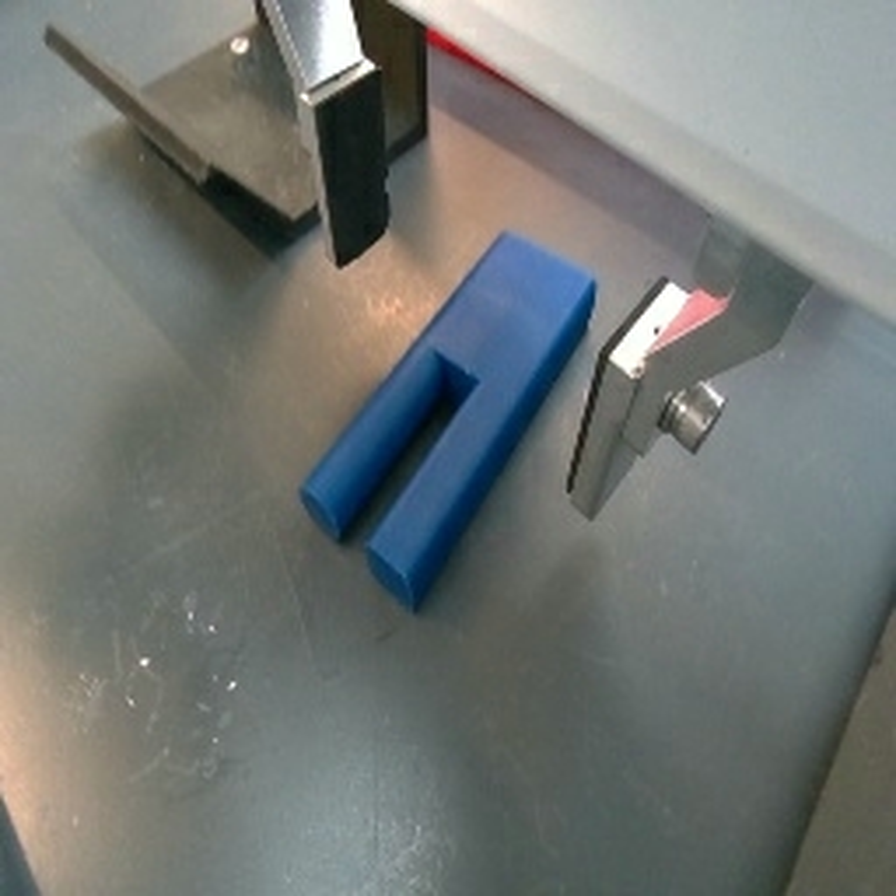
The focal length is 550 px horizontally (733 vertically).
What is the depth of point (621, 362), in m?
0.108
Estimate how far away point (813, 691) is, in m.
0.131
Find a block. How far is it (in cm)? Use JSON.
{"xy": [509, 330], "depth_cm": 16.8}
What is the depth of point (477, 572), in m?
0.147
